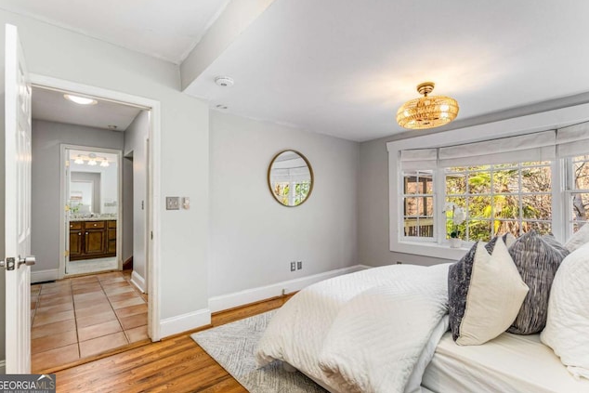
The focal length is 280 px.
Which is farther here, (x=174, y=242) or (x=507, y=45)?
(x=174, y=242)

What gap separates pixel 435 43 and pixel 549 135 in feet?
6.58

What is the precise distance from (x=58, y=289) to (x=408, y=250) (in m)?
4.79

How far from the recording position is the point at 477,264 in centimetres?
132

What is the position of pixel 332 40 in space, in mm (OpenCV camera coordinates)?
(236, -982, 1786)

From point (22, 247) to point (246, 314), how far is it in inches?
79.0

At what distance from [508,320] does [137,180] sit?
172 inches

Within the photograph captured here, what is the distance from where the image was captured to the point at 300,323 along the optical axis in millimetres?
1763

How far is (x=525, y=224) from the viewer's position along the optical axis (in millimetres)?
3155

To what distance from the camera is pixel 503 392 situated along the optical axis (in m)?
1.09

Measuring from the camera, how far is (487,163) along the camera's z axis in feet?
11.0

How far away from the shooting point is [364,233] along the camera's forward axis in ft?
14.8

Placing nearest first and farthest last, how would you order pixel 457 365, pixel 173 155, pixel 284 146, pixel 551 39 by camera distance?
pixel 457 365
pixel 551 39
pixel 173 155
pixel 284 146

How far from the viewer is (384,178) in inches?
166

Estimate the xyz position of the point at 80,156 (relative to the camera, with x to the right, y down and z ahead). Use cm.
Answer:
(-459, -86, 607)

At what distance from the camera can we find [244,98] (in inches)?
109

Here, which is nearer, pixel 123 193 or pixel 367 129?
pixel 367 129

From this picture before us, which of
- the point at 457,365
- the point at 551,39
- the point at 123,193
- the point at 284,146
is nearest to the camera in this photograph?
the point at 457,365

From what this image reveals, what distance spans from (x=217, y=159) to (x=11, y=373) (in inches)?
87.7

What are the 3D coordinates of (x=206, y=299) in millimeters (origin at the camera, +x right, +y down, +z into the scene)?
(-852, 999, 2754)

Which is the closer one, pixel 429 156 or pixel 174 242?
pixel 174 242

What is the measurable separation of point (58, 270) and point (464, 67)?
5.72 m

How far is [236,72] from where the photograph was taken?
2.22 metres
